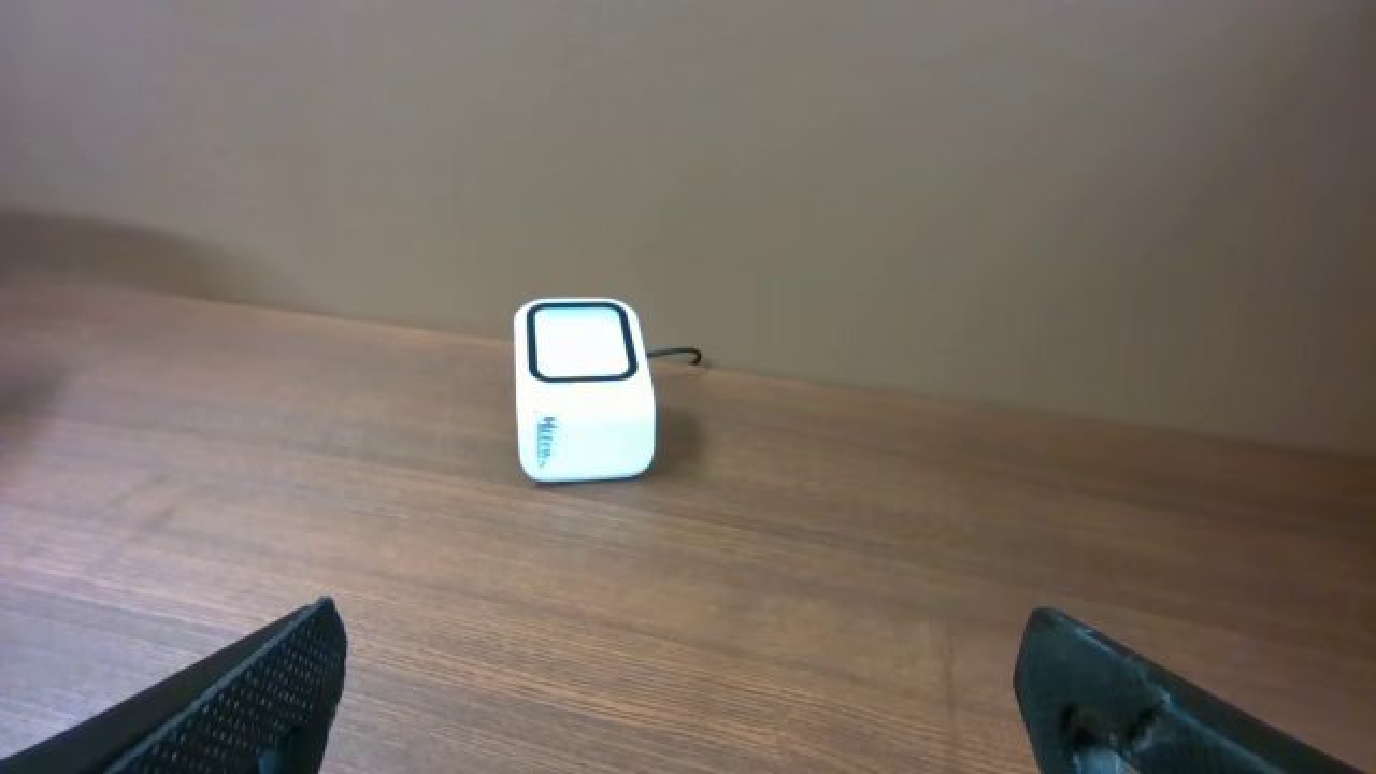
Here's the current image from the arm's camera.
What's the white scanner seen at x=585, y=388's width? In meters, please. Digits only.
0.087
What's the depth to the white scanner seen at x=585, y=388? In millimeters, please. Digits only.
449
